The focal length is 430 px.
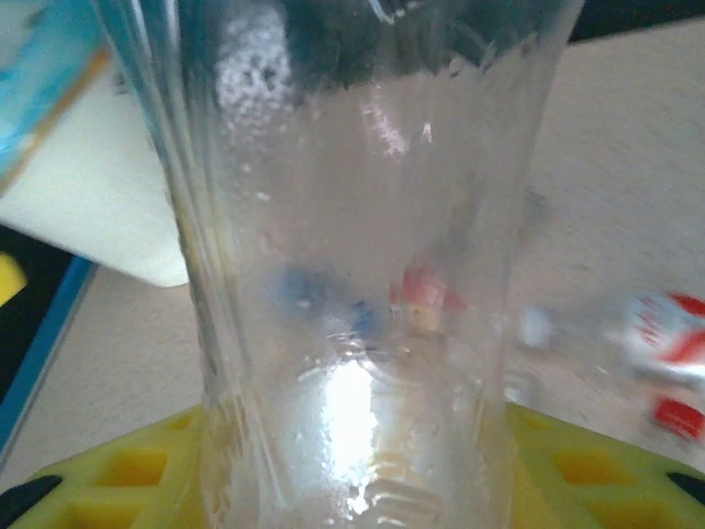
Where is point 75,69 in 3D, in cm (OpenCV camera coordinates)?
(-24.0, -17.1, 36.7)

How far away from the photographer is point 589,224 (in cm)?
39.6

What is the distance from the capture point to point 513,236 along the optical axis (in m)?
0.414

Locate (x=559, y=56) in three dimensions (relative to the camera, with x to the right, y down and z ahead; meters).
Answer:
(0.231, -0.239, 0.481)

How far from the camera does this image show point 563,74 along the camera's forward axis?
18.82 inches

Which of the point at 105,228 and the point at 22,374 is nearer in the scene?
the point at 105,228

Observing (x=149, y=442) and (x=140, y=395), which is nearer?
(x=149, y=442)

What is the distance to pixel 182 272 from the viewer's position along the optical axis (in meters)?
0.568

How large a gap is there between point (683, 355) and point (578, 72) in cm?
33.9

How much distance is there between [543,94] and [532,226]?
6.58 inches

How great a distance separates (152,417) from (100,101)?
0.357 metres

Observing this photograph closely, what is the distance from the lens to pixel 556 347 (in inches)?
14.30

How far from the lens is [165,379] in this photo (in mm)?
536

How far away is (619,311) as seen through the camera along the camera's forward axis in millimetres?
302

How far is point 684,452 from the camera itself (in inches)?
11.76

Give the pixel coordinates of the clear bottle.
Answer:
(353, 398)

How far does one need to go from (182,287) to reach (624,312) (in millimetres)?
520

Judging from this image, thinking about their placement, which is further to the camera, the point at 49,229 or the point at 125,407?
the point at 125,407
